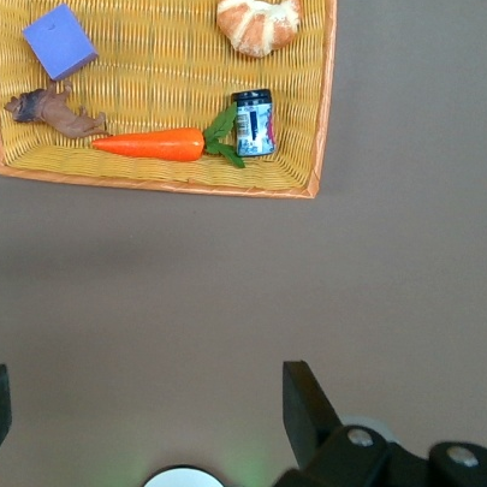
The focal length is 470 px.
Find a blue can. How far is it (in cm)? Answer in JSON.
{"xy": [254, 102], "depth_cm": 55.6}
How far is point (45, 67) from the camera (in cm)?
52.9
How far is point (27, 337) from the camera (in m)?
0.665
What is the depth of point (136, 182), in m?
0.560
